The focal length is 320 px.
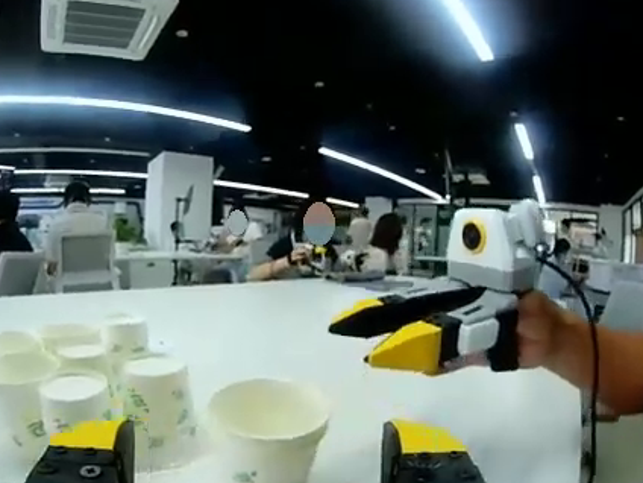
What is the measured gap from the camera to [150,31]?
178.8cm

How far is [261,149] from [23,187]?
4283mm

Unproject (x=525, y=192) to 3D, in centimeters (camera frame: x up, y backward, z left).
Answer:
(101.0, -508.5, -384.4)

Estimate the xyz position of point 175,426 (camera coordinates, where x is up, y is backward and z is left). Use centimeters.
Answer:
(-14.4, -20.3, 11.1)

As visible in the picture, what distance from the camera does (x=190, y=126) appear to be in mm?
4141

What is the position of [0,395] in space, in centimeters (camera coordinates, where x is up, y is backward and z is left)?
(-10.9, -12.6, 23.4)

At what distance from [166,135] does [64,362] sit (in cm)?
499.2

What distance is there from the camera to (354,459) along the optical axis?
23.6 centimetres

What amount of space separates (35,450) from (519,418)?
0.50 m

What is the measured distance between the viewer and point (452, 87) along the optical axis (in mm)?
2997

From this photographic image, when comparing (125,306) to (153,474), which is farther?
(125,306)

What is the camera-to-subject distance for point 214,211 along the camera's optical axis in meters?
4.98

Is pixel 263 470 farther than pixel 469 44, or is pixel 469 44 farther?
pixel 469 44

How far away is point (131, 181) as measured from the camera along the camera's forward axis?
4.77m

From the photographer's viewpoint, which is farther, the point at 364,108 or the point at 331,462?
the point at 364,108

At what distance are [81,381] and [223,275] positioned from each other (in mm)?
3436

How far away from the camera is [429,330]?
191 mm

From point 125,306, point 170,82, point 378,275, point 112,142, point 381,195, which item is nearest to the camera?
point 125,306

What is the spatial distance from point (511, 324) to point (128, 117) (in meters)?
4.70

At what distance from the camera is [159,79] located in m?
2.81

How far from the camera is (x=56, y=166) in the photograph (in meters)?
4.06

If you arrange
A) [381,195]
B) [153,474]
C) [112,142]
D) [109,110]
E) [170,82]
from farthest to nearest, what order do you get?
[381,195] → [112,142] → [109,110] → [170,82] → [153,474]

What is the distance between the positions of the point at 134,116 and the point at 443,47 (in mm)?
3789
